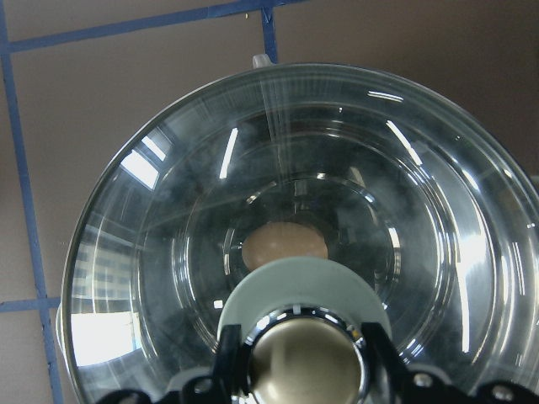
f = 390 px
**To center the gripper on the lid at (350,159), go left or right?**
right

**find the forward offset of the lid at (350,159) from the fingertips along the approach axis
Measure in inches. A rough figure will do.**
around 4 inches

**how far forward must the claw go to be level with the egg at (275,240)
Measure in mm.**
around 133 millimeters

